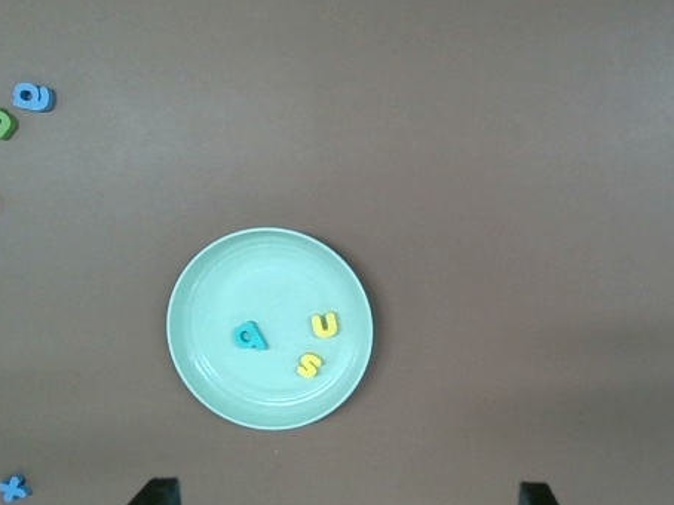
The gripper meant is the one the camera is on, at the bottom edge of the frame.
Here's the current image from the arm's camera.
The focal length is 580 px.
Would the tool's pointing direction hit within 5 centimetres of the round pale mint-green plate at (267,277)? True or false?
false

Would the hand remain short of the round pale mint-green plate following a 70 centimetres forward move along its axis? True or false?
false

